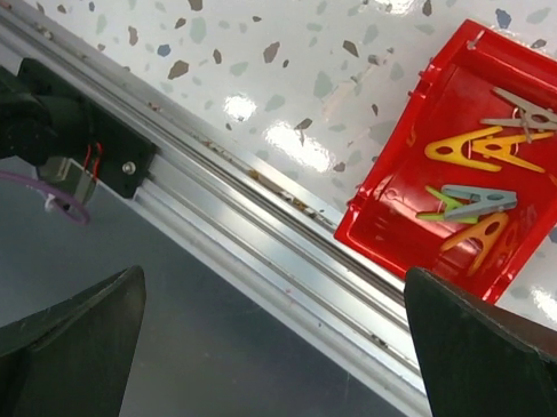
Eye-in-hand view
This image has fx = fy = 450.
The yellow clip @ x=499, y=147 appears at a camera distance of 0.342 m.
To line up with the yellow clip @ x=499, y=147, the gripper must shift right.
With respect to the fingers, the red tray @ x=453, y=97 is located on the right.
